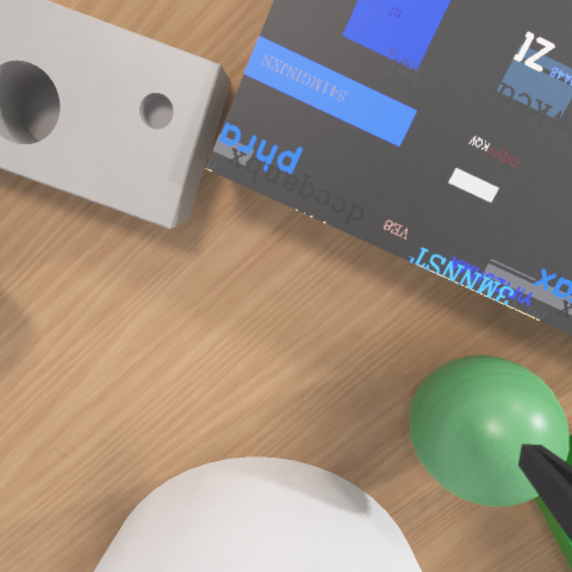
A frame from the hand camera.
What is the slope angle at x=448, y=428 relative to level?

50 degrees

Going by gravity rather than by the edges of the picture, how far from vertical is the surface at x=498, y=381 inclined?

27 degrees

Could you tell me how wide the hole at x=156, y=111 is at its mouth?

9 mm

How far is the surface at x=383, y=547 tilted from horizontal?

86 degrees

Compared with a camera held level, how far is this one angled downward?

77 degrees

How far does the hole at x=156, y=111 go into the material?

6 mm

